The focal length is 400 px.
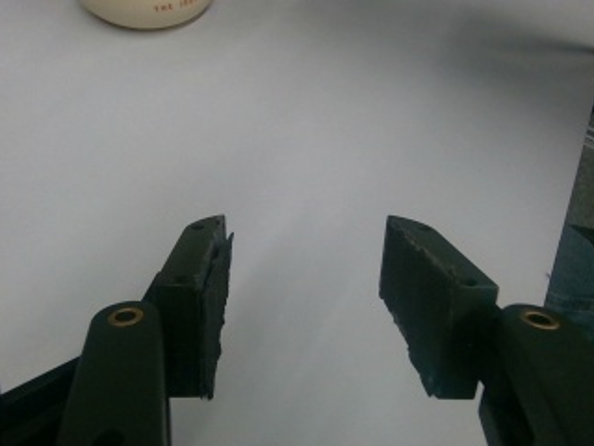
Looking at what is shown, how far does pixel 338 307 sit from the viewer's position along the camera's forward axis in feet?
0.665

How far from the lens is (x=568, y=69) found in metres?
0.327

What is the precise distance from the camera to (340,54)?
0.296 metres

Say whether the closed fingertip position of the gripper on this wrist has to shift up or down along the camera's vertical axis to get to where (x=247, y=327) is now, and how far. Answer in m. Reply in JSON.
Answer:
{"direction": "down", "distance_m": 0.042}

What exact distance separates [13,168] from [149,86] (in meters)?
0.094

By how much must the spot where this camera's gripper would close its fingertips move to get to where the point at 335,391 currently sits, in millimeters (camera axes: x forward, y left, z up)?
(69, -15, -68)

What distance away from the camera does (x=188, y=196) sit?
0.219 m

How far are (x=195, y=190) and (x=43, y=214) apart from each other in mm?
79

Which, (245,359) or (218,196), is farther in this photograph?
(218,196)

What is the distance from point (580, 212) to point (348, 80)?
3.687 feet

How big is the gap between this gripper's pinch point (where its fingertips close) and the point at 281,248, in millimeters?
100

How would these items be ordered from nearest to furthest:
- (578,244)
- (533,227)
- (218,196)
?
(218,196)
(533,227)
(578,244)

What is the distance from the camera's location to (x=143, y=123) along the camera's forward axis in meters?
0.238

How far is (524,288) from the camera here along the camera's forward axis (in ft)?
0.740

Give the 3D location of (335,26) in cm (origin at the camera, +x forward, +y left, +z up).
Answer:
(31.1, -2.9, 15.0)

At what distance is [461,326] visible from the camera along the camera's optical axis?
0.075m

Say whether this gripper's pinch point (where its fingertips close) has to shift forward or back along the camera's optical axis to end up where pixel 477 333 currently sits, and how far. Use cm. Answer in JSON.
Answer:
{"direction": "back", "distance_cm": 3.9}

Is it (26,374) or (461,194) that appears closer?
(26,374)

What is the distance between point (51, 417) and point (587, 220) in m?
1.345

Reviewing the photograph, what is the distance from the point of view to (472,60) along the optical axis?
0.316m

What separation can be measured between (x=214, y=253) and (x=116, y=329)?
3.2 centimetres

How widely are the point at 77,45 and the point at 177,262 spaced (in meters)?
0.252

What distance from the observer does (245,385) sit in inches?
6.99

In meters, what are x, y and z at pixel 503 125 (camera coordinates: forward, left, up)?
(0.286, -0.142, 0.067)

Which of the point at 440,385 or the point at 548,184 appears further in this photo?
the point at 548,184

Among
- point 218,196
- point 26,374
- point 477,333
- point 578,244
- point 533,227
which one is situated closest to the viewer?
point 477,333

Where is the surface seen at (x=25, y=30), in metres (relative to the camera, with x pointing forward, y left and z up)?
(0.260, 0.185, 0.131)
